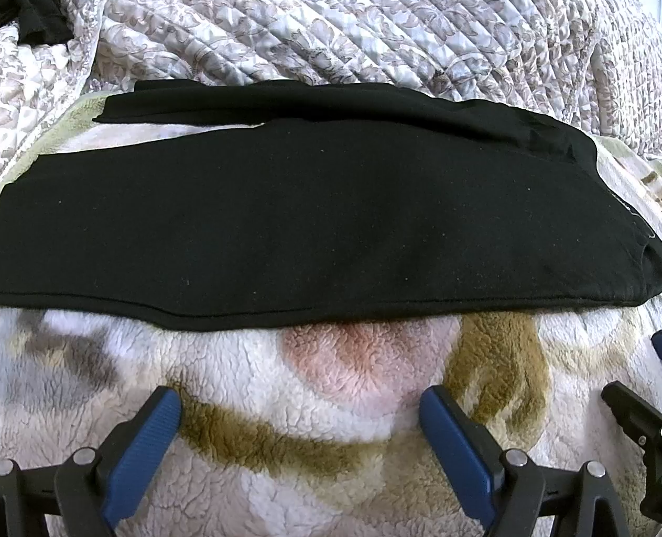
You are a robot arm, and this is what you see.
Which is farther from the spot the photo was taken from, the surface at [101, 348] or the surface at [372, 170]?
the surface at [372, 170]

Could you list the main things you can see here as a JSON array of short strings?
["black garment that looks like pants", "fluffy patterned blanket", "quilted bedding with a leafy pattern", "gripper fingers with blue pads"]

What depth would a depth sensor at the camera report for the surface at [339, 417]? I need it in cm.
about 10.1 centimeters

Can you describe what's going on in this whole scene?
A black garment that looks like a pair of pants is laid out across a soft, fluffy patterned blanket. Shiny quilted bedding lies behind it, with a bit of dark fabric in the top left corner. Black gripper fingers with blue pads reach in from the bottom of the view.

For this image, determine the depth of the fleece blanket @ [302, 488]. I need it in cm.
about 8.2 centimeters

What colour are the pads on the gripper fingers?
Dark blue

